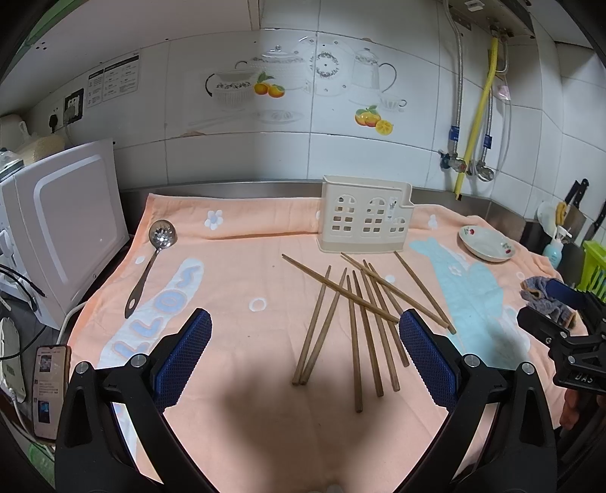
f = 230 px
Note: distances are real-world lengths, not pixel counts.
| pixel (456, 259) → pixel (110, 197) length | 0.783m |
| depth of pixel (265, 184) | 0.486m |
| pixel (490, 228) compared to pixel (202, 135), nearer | pixel (202, 135) |
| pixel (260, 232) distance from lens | 0.496m |
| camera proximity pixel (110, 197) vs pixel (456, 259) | pixel (110, 197) |
